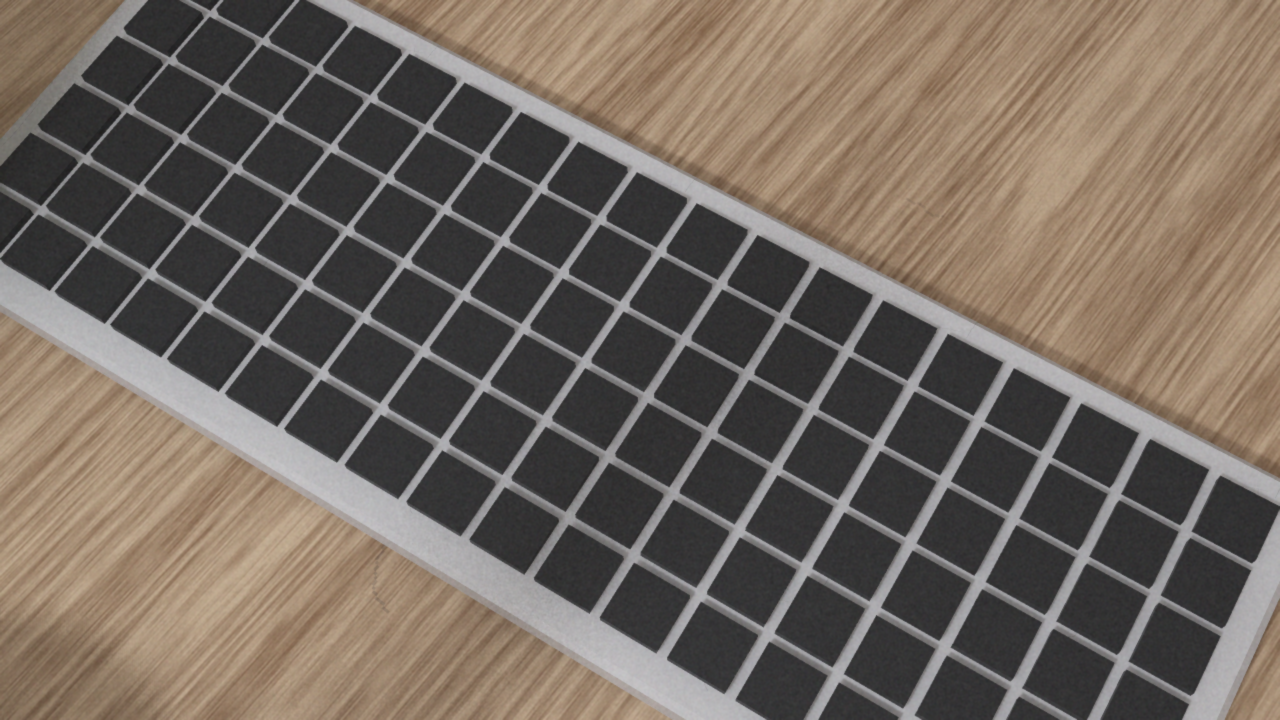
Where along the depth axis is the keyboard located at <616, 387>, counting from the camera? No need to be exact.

40 centimeters

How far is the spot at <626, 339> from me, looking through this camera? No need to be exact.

41 centimeters

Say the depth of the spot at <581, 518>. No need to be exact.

39 centimeters

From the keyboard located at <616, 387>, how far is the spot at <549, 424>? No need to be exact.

2 centimeters

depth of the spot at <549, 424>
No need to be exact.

40 centimeters

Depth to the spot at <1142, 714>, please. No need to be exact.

37 centimeters

